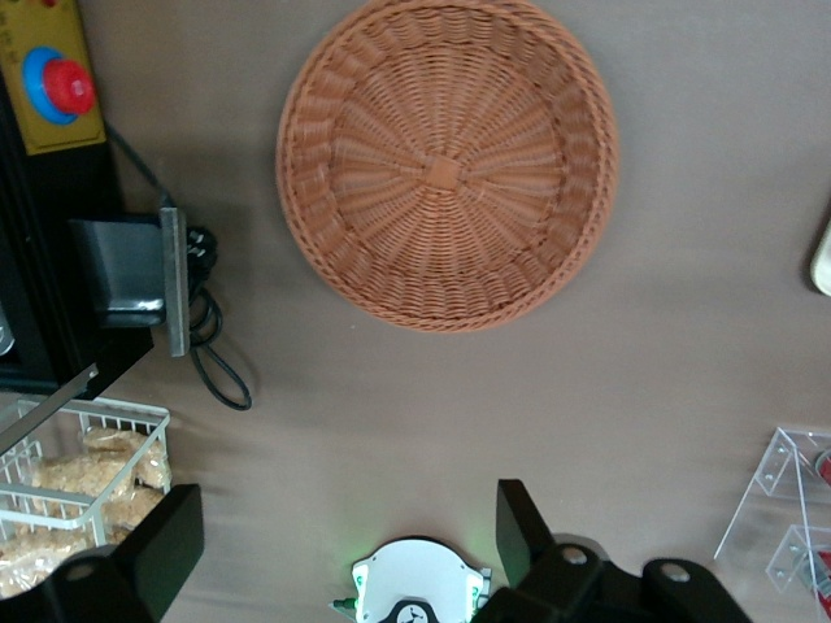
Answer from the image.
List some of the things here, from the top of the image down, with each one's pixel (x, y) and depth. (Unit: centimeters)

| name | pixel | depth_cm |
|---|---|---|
| round wicker basket | [443, 165] | 47.2 |
| black machine | [83, 283] | 47.5 |
| clear plastic food bag | [153, 470] | 64.3 |
| clear plastic food bag | [86, 474] | 60.1 |
| white wire basket | [22, 506] | 58.3 |
| clear plastic food bag | [126, 512] | 63.9 |
| clear plastic food bag | [26, 560] | 59.6 |
| white robotic device | [414, 579] | 65.7 |

